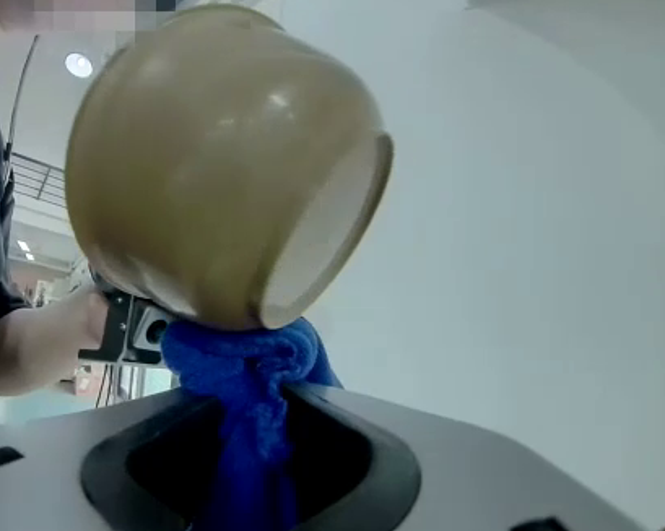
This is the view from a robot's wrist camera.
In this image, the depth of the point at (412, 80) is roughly 82.5 centimeters.
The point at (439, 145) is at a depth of 72.0 centimeters.
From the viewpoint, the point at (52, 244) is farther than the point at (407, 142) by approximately 167.6 centimeters.
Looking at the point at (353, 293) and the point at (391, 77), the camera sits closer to the point at (353, 293).
